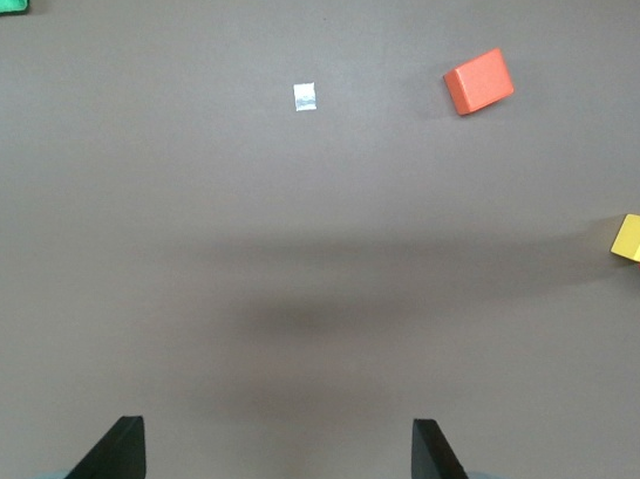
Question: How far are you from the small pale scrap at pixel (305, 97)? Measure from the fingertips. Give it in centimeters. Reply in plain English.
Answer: Straight-line range from the fingertips to the small pale scrap at pixel (305, 97): 44.5 cm.

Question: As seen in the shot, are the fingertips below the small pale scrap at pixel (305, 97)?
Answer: Yes.

